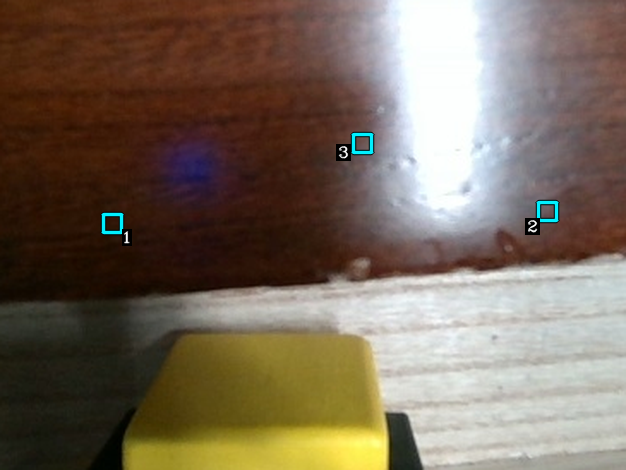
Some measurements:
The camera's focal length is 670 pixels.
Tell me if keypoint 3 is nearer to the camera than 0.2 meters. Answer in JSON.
{"value": true}
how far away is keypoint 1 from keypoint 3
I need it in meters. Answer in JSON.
{"value_m": 0.035}
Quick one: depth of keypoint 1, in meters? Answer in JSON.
{"value_m": 0.087}
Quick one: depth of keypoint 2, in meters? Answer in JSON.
{"value_m": 0.093}
